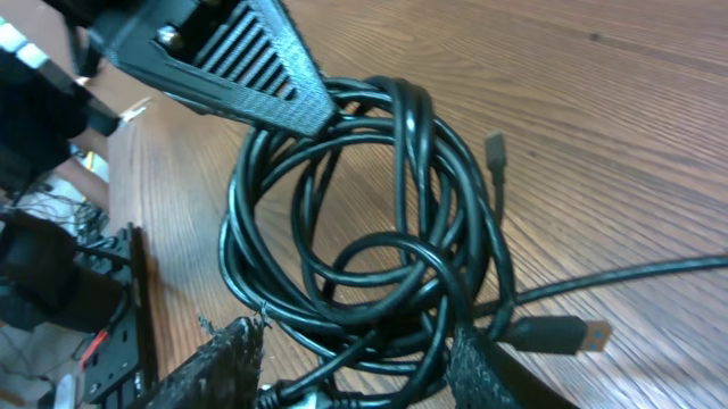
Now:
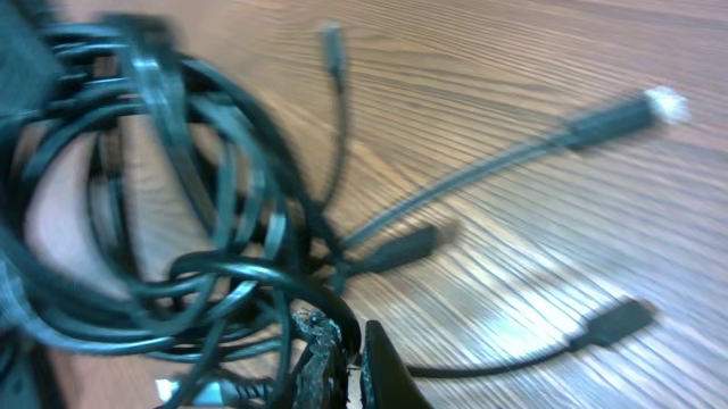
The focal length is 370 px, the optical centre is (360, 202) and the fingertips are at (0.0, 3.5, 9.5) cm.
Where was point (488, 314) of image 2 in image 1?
[592, 392]
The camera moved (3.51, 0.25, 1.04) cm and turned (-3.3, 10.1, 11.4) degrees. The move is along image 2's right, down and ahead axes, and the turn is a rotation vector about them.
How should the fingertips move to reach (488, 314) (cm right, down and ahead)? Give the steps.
In image 1: (592, 392)
Lens distortion: small
Without the rotation = (592, 392) rotated by (3.3, -10.1, -11.4) degrees = (532, 313)
Parallax in x = 532 − 488 = 44 px
Pixels from centre = 532 − 360 = 172 px
Depth = (focal length × move right − pixels from centre × move ahead) ÷ parallax = (370 × 3.51 − 172 × 1.04) ÷ 44 = (1298.7 − 178.88) ÷ 44 = 1119.82 ÷ 44 = 25.5 cm
Right of the camera = (x − centre x) × depth ÷ focal length = (488 − 360) × 25.5 ÷ 370 = 8.8 cm
Down from the camera = (y − centre y) × depth ÷ focal length = (314 − 202) × 25.5 ÷ 370 = 7.7 cm
From the fingertips = (right, down, depth) − fingertips = (8.8, 7.7, 25.5) − (0.0, 3.5, 9.5) = (8.8, 4.2, 16.0) cm
Between the fingers? no
